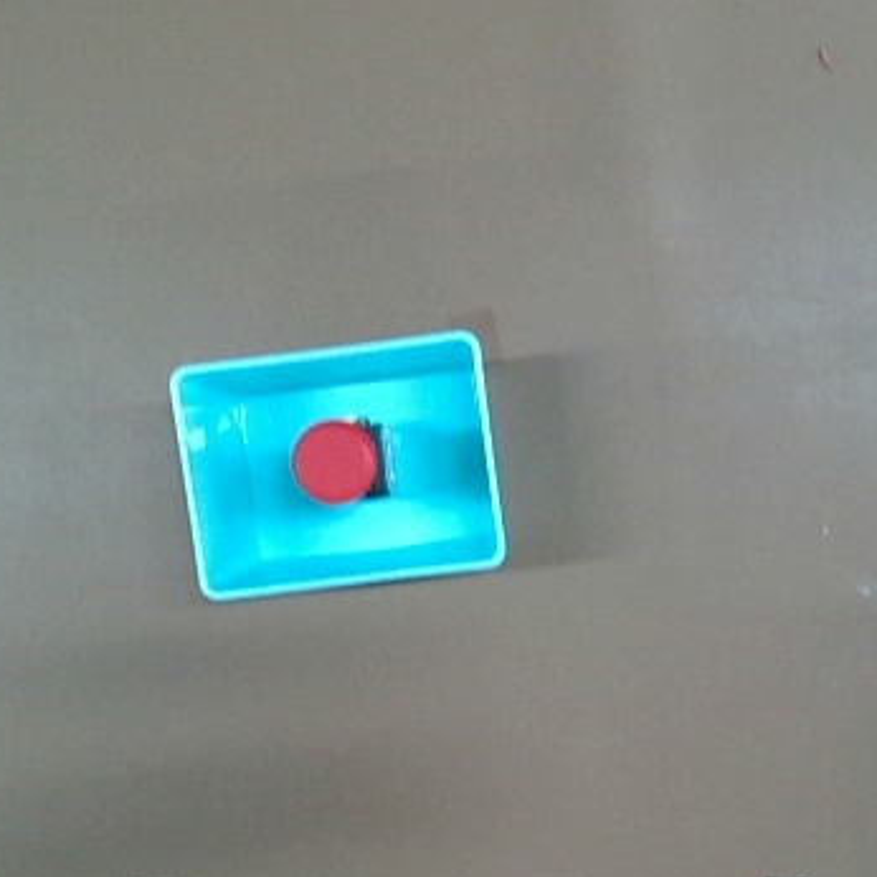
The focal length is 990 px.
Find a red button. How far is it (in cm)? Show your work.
Location: (338, 454)
Opposite edges: (292, 462), (378, 462)
Span in pixels = 378 − 292 = 86 px
Physical span ≈ 3.9 cm
Depth = focal length × physical span ÷ span in pixels = 990 × 3.9 ÷ 86 = 44.9 cm
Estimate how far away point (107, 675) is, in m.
0.533
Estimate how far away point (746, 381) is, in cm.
51.7
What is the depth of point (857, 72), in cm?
50.3
